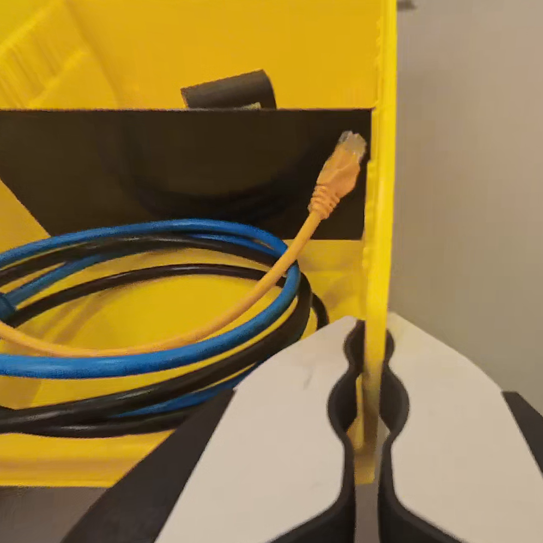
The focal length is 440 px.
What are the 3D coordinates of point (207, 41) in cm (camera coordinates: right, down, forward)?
(-3.4, -14.3, 33.2)

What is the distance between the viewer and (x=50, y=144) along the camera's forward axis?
24.4 centimetres

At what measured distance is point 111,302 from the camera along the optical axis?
0.825 ft

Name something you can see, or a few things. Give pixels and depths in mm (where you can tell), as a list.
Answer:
- blue cord (101, 361)
- divider (163, 168): 241 mm
- orange cord (16, 338)
- box (231, 89): 292 mm

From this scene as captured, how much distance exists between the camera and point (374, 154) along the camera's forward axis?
17.5cm

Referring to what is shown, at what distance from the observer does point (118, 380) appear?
21.2 cm

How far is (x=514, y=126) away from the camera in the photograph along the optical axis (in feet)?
1.019

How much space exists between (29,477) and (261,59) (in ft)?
0.922

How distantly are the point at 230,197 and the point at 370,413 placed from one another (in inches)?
6.12

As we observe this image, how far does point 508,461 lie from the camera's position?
0.216 ft

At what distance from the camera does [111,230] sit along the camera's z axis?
0.811 ft

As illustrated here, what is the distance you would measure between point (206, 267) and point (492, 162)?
0.200 meters

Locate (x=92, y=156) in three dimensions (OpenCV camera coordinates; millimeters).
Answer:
(-78, -50, 244)

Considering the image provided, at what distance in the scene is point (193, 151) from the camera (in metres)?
0.231
